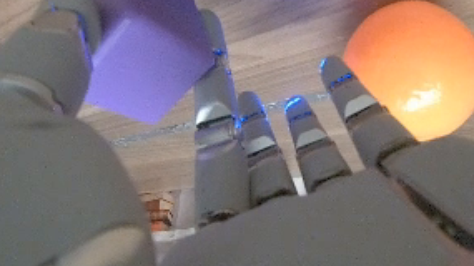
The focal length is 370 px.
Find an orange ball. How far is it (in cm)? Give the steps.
Pixel: (413, 59)
Opposite edges: (372, 13), (472, 113)
Size in pixels = √((472 - 372)² + (113 - 13)²) = 141 px
Physical size ≈ 6.8 cm
Distance = focal length × physical size / size in pixels = 370 × 6.8 / 141 = 17.8 cm
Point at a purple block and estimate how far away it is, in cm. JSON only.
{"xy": [155, 59], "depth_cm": 13.6}
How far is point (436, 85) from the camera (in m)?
0.175
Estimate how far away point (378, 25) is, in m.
0.182
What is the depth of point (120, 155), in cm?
52.0
